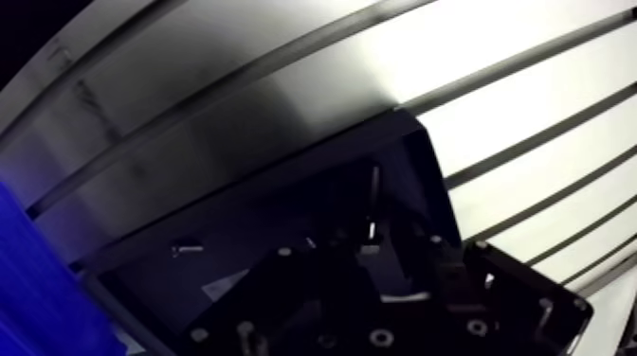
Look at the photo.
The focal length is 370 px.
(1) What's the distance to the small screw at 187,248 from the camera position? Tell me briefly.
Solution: 192 millimeters from the camera.
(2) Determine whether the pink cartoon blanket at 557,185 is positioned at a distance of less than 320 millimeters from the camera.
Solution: I can't see the pink cartoon blanket here.
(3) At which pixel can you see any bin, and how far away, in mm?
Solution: 28,285, 173 millimeters
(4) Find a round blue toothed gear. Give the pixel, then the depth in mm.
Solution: The camera can't see the round blue toothed gear from here.
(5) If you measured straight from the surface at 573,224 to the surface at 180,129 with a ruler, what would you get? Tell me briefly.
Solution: Roughly 270 millimeters.
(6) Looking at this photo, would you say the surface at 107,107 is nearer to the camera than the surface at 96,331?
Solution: yes
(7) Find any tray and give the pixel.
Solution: 418,161
